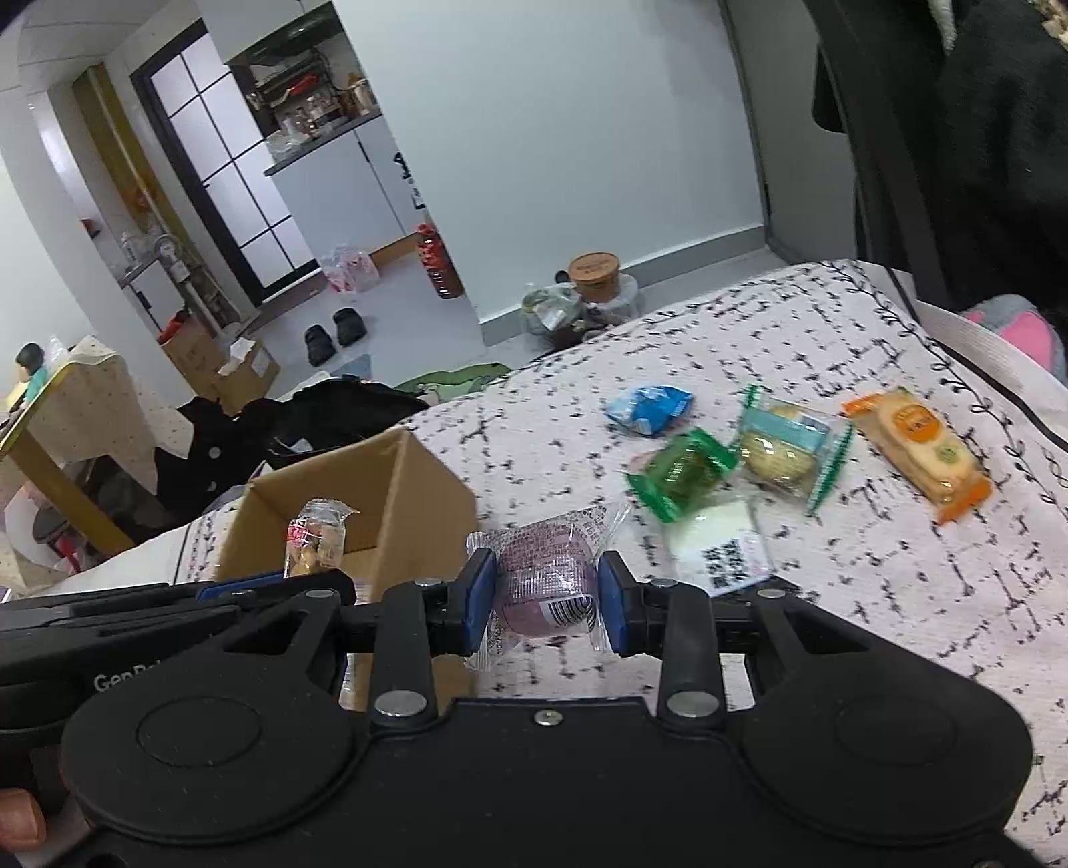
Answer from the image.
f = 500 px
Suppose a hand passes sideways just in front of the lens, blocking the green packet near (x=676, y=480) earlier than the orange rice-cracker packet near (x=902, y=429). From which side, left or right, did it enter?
left
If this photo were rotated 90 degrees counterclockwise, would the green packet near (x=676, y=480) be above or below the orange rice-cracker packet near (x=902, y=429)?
below
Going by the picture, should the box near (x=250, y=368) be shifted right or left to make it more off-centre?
left
